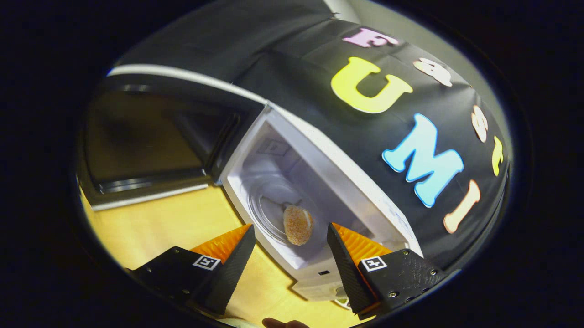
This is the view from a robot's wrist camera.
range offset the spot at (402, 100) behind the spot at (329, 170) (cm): 24.7
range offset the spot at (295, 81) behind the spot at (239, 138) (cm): 31.8
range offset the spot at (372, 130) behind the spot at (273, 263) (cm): 23.6
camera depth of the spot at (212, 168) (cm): 29.6
